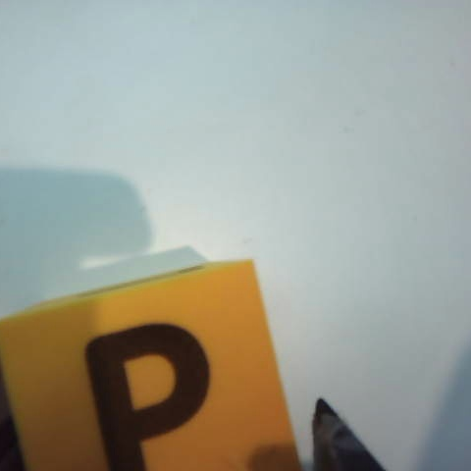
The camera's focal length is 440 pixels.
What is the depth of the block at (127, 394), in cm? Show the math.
True size ≈ 5.0 cm
Edges: (15, 420), (275, 361)
Size in the image = √((275 - 15)² + (420 - 361)²) = 267 px
Distance from the camera = focal length · true size / size in the image = 440 · 5.0 / 267 = 8.2 cm
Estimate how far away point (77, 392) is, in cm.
8.2
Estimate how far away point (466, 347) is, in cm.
15.6
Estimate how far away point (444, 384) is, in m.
0.153
